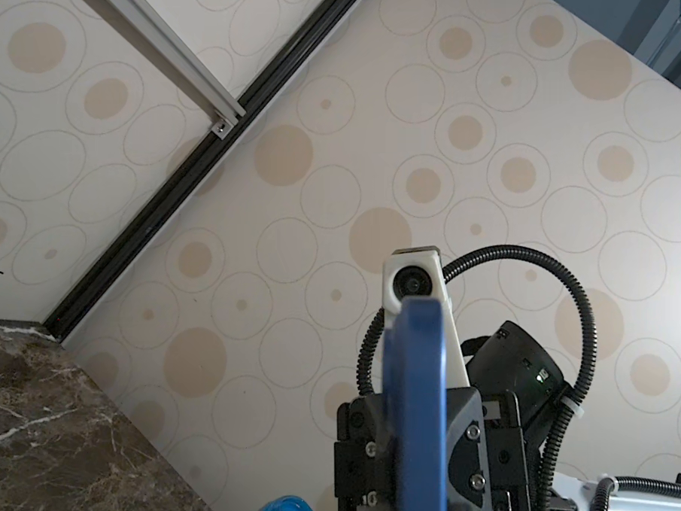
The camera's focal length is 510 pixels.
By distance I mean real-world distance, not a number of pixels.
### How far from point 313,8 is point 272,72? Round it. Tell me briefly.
About 5 inches.

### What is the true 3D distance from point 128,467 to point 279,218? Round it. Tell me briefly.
Around 15 inches.

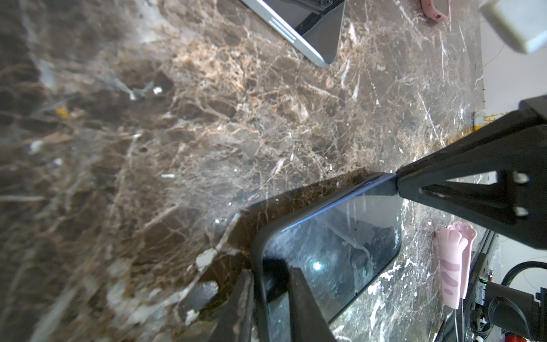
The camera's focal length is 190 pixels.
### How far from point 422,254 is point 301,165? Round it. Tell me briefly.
About 9 inches.

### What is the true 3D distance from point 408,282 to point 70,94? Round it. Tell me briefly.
Around 11 inches.

